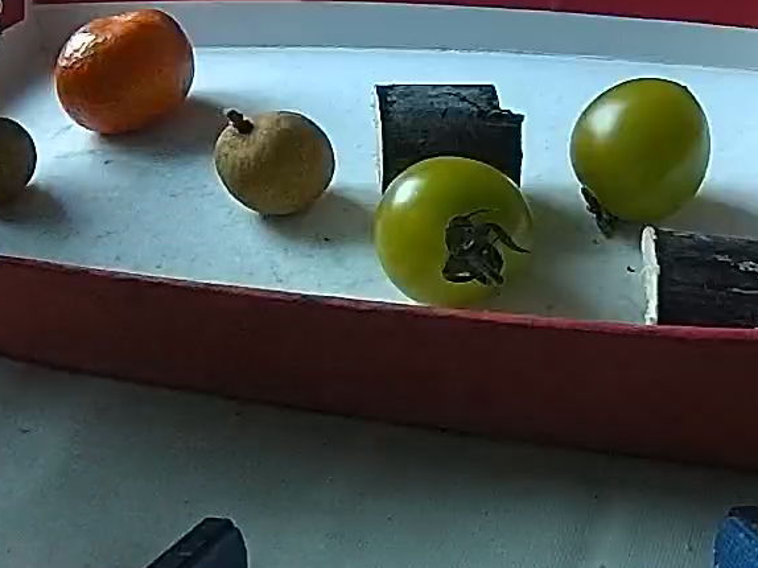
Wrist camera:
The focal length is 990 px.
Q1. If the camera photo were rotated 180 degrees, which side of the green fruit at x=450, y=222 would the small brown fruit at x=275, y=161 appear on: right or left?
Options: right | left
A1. right

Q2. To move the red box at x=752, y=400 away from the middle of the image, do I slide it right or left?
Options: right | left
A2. right

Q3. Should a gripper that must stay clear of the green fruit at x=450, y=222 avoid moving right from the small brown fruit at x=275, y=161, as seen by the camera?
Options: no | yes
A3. yes

